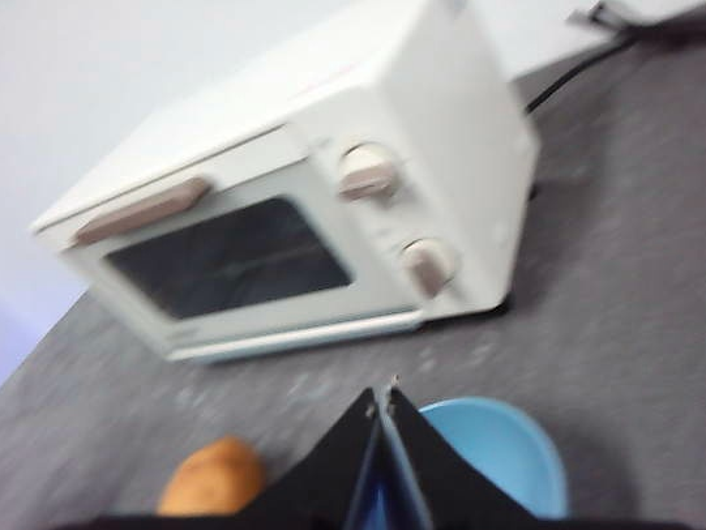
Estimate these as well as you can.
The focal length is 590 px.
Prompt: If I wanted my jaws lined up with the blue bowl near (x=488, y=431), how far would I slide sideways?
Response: 5.8 centimetres to the right

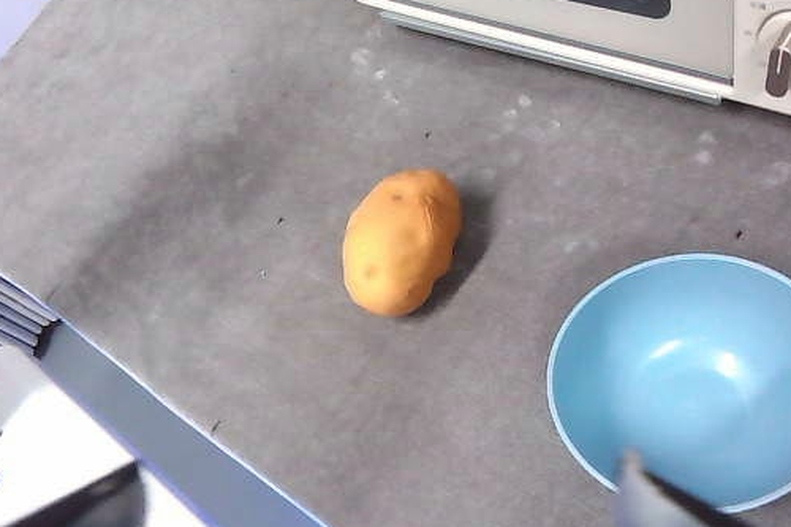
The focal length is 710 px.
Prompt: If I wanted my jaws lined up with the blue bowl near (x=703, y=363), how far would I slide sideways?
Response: 16.3 centimetres to the right

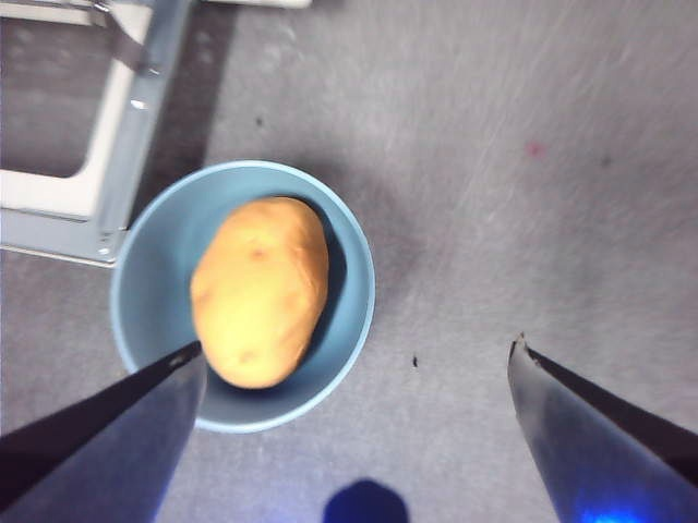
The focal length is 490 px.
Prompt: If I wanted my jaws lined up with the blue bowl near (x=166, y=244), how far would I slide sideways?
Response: 9.7 centimetres to the left

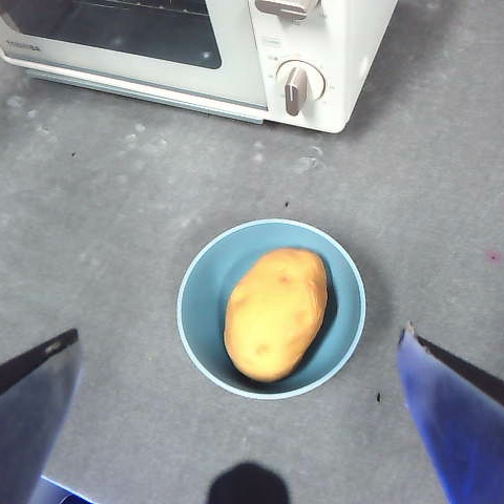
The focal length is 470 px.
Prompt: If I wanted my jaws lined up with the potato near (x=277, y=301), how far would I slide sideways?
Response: 2.4 centimetres to the right

